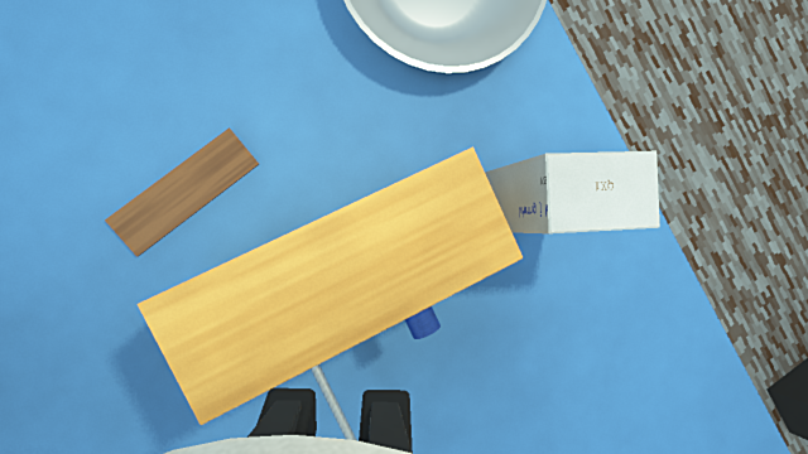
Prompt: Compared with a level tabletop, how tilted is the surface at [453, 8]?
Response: About 0°

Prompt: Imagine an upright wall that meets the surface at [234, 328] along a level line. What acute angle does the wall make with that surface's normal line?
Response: About 0°

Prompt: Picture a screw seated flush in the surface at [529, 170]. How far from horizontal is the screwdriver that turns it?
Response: About 0°

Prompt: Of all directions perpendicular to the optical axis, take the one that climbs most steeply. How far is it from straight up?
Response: About 80°

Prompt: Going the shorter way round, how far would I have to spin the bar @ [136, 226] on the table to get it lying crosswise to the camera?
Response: About 39°

